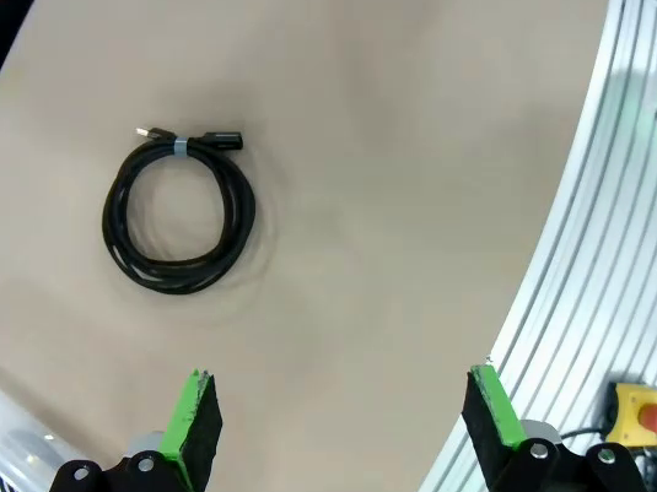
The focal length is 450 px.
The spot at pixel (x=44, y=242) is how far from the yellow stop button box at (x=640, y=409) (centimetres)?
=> About 70.6 cm apart.
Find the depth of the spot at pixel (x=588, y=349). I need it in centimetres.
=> It's 49.4 cm away.
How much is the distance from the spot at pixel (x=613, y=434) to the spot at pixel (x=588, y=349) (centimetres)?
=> I'd say 12.0 cm.
